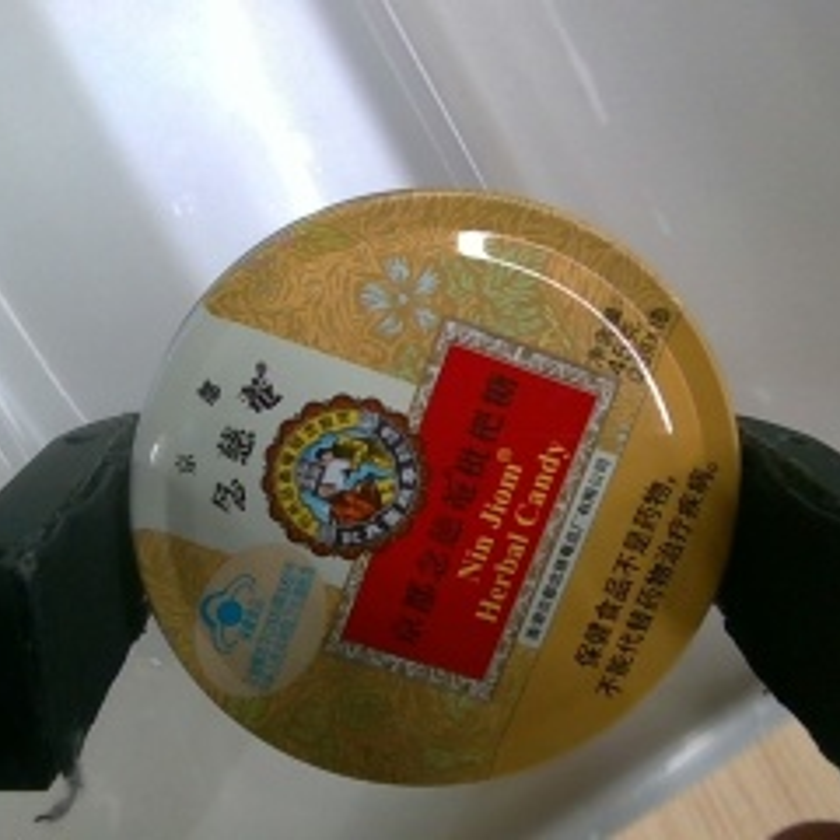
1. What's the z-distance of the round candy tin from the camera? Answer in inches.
about 3 inches
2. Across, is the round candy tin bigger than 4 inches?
no
